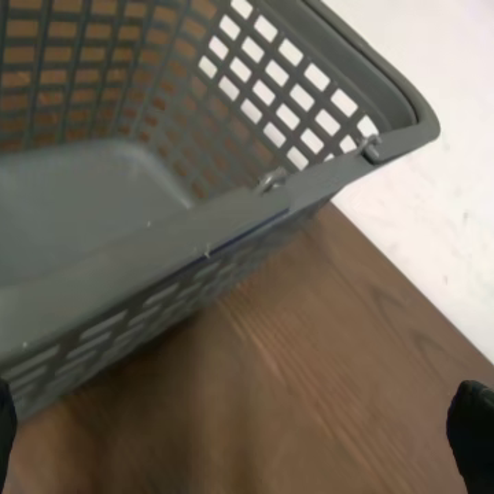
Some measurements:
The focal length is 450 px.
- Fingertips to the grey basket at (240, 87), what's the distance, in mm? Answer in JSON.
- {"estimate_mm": 393}
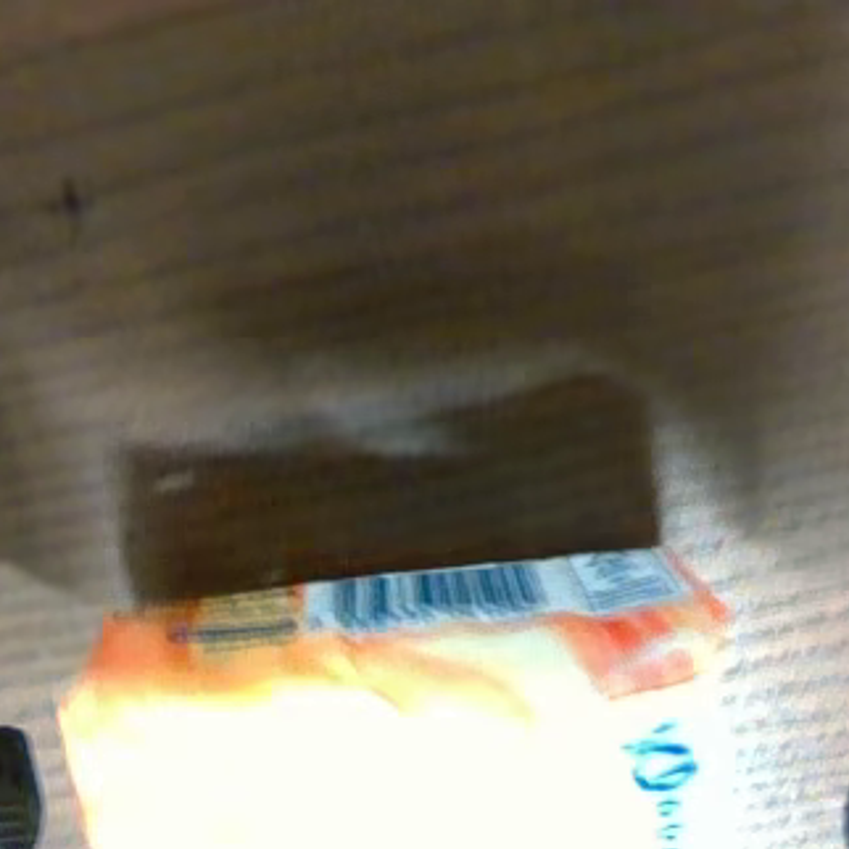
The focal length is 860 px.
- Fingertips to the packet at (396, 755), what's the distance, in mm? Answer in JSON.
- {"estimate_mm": 10}
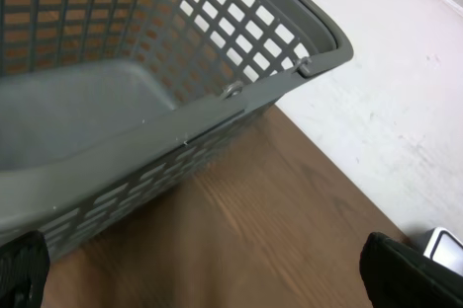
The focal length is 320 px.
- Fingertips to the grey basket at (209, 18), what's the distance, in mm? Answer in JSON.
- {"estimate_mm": 403}
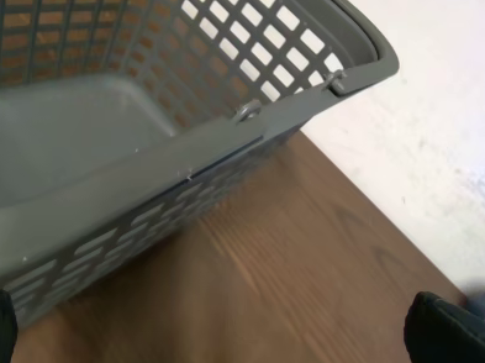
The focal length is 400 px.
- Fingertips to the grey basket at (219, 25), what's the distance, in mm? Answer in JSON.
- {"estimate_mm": 393}
